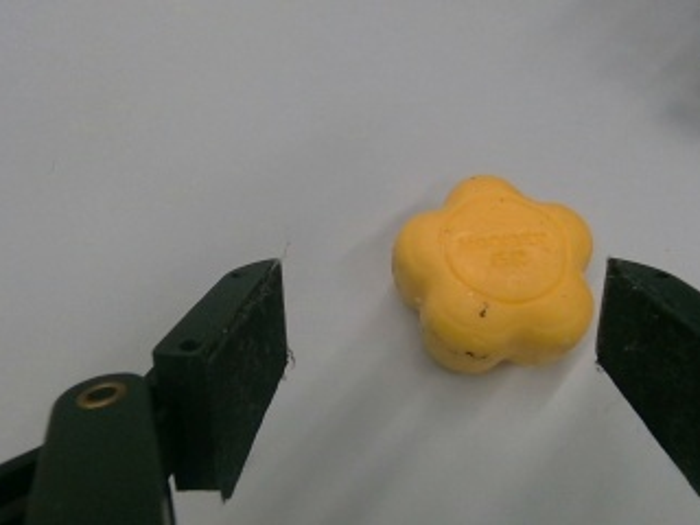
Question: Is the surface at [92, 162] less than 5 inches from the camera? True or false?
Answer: false

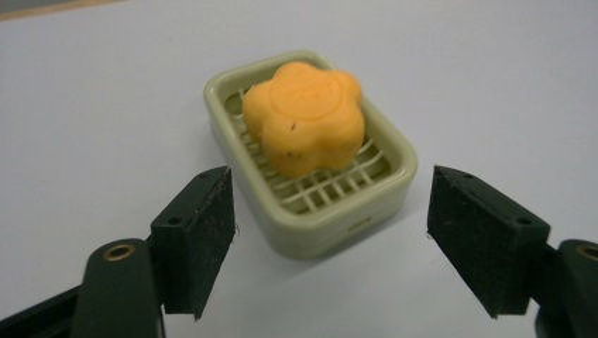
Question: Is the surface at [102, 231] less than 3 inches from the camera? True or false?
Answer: false

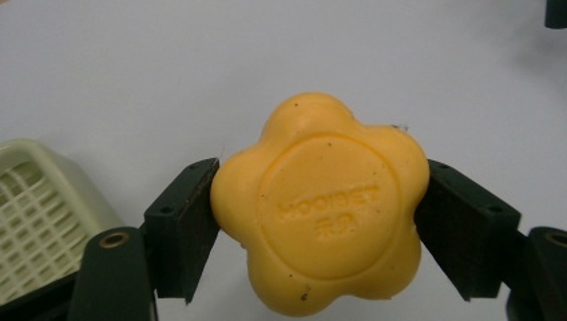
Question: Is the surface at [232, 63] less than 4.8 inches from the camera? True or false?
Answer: false

